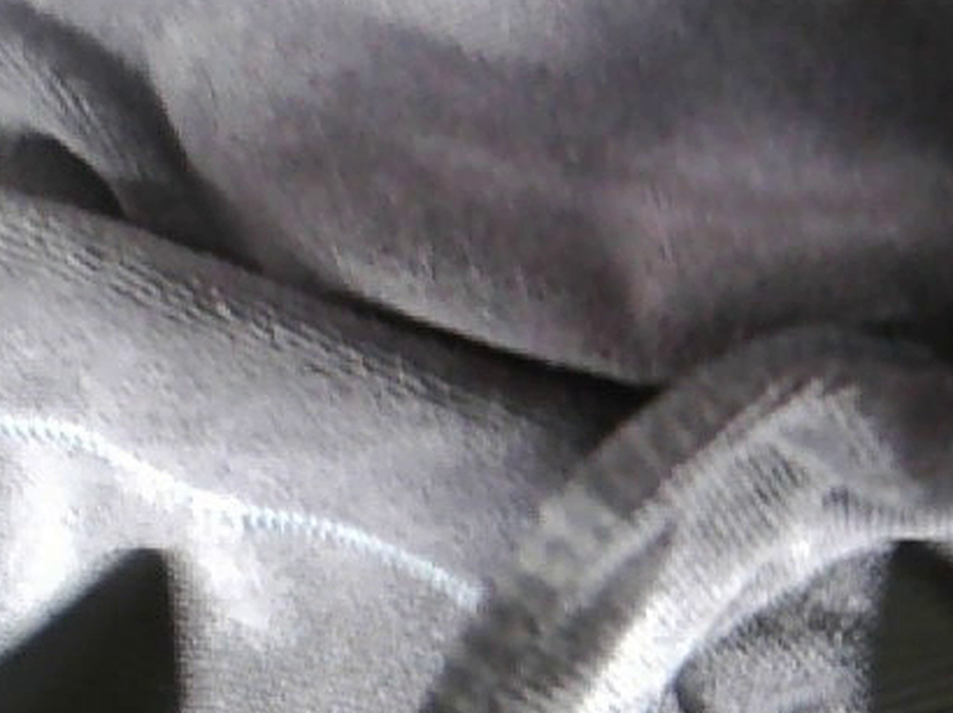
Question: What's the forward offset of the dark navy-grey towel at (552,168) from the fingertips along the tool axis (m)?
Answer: ~0.042 m.

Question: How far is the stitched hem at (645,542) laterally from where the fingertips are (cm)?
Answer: 1.2 cm right.

